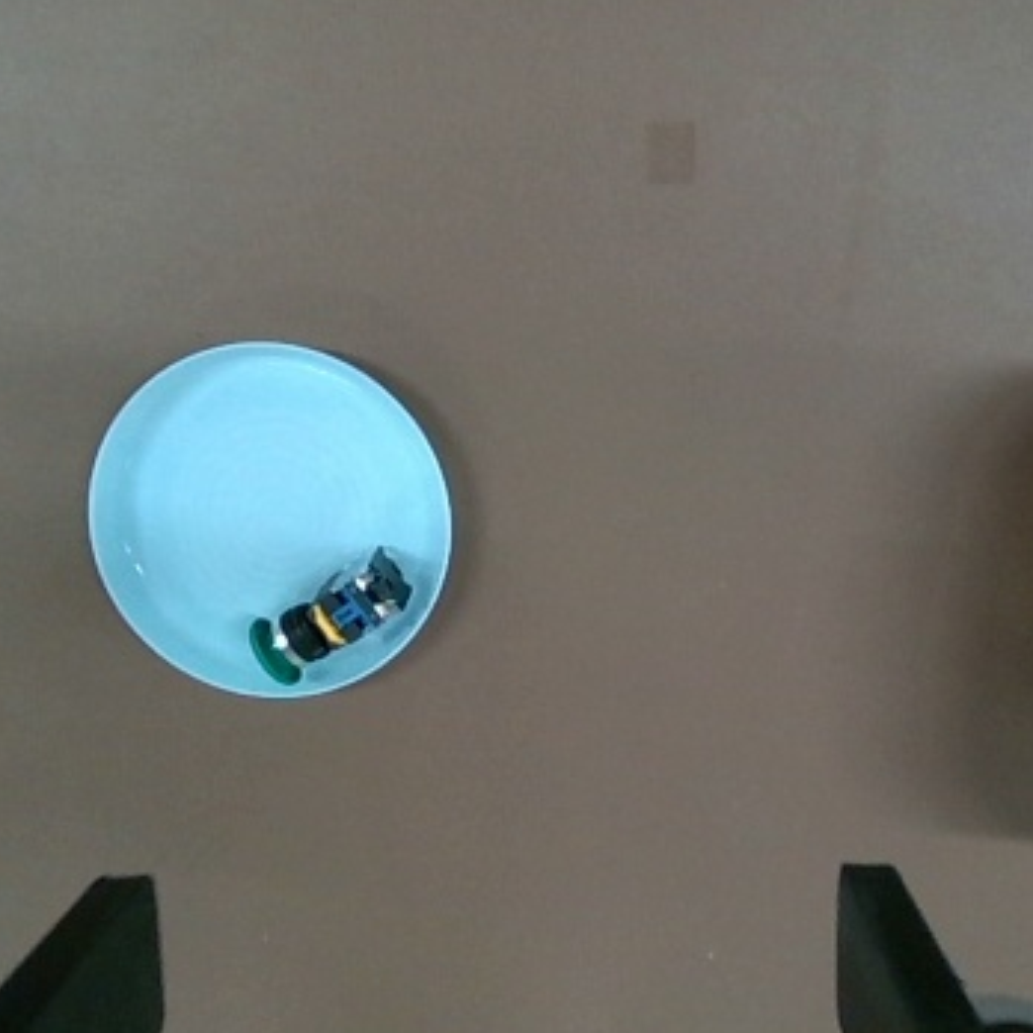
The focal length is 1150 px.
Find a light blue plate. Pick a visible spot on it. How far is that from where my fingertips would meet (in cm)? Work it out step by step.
Where the fingertips would meet: at (506, 892), depth ≈ 16.4 cm
Light blue plate: at (262, 461), depth ≈ 59.3 cm
Forward = object depth − fingertip depth = 59.3 − 16.4 = 42.9 cm
Right of the fingertips ≈ -15.3 cm
Down from the fingertips ≈ -6.0 cm
Total distance = √(forward² + right² + down²) = √(42.9² + (-15.3)² + (-6.0)²) = 45.9 cm
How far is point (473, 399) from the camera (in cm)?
58.6
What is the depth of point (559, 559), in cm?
60.0
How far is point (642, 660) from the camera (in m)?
0.609
